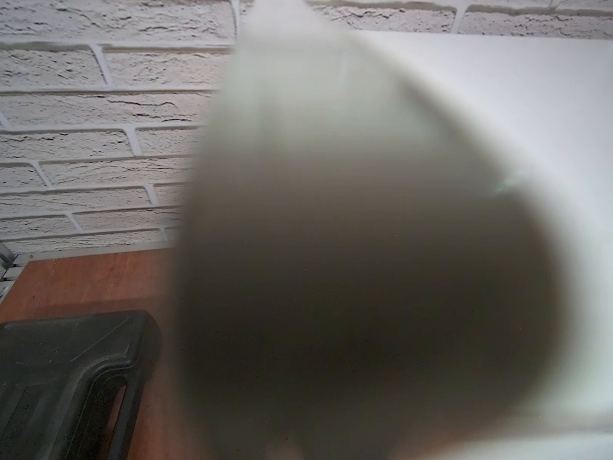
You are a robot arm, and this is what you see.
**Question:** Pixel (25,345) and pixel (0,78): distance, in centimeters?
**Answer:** 30.4cm.

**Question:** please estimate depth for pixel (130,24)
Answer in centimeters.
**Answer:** 30.0cm.

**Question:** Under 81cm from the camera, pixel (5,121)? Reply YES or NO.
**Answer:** YES.

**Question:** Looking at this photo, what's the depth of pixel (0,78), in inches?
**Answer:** 11.9in.

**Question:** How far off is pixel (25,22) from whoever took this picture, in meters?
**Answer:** 0.279m.

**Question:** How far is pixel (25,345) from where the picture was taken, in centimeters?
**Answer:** 28.3cm.

